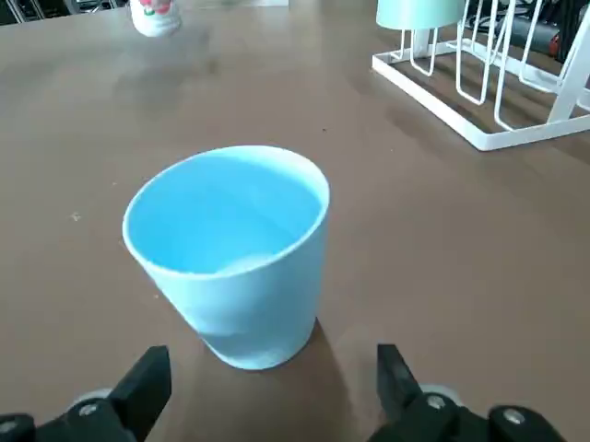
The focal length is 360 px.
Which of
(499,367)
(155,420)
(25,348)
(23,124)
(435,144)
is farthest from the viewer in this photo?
(23,124)

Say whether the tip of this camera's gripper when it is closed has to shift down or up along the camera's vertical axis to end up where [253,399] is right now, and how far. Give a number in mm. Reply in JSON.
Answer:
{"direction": "down", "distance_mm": 25}

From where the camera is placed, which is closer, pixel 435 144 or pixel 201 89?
pixel 435 144

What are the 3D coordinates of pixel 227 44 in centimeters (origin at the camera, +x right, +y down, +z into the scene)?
(-11.4, -29.6, 58.9)

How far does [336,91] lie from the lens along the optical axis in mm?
405

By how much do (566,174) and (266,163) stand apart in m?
0.233

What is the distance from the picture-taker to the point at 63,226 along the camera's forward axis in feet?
0.868

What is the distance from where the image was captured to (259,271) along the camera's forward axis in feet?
0.359

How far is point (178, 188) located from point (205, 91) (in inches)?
13.01

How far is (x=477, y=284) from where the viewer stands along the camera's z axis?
0.634ft

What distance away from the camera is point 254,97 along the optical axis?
415mm

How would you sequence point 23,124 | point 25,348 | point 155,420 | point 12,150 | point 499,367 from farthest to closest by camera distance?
point 23,124 > point 12,150 > point 25,348 > point 499,367 > point 155,420

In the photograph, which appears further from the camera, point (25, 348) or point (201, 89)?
point (201, 89)

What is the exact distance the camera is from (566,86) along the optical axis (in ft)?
0.877

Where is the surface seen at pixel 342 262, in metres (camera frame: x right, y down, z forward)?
(0.028, 0.024, 0.215)

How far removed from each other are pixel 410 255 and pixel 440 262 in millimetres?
17

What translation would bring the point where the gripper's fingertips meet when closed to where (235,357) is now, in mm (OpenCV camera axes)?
(-19, 6, 4)

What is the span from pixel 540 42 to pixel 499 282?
0.413 metres

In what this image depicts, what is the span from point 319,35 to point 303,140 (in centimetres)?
34.3

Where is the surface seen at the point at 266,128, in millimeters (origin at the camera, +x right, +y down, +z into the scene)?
(-29, -93, 353)

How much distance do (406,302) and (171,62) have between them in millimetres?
518

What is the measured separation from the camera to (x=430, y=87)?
1.256 ft

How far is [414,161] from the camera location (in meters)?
0.287

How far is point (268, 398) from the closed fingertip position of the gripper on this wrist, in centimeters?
2.5

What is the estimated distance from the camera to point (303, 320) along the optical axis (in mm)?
154

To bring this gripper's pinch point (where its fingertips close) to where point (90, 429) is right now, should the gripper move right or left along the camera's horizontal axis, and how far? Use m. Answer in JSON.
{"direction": "left", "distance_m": 0.042}
